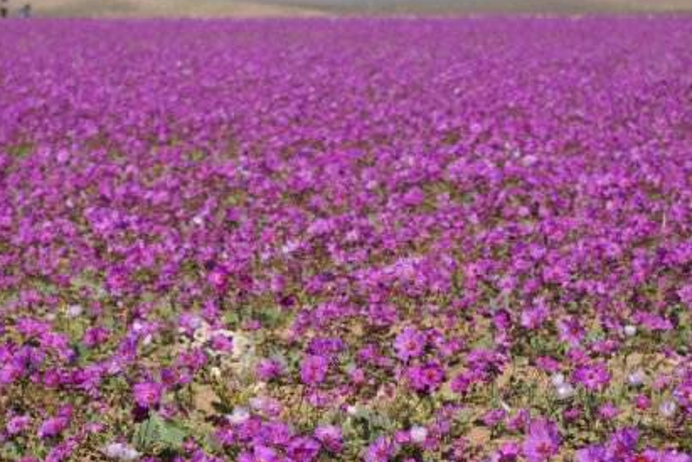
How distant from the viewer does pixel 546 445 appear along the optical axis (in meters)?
4.40

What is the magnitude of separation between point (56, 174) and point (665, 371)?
335 inches

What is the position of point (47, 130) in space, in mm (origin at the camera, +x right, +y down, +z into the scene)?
(-5055, -1696, 16693)

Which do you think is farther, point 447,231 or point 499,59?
point 499,59

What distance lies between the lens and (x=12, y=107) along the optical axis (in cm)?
1909

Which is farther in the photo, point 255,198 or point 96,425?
point 255,198

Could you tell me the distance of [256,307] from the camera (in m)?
7.93

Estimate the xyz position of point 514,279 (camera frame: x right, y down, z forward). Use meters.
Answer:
(1.35, 0.39, 7.89)

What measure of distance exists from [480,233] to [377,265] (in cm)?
119

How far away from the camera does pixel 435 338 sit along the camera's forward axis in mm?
6213

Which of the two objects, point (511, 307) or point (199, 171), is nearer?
point (511, 307)

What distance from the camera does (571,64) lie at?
28.0m

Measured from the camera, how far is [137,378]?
6006 millimetres

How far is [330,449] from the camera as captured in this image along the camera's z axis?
16.1 ft

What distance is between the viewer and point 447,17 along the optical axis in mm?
64546

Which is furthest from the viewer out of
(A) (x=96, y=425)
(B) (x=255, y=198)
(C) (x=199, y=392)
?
(B) (x=255, y=198)

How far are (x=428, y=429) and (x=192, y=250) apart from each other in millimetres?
3713

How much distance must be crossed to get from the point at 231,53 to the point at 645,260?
26.7m

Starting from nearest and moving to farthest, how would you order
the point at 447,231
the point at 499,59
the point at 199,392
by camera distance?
the point at 199,392
the point at 447,231
the point at 499,59

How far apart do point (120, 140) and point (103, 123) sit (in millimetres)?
2265

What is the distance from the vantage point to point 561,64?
28.0m

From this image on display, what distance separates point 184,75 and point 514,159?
14566 mm

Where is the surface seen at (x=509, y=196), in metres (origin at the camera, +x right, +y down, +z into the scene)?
(1.84, -0.39, 11.13)
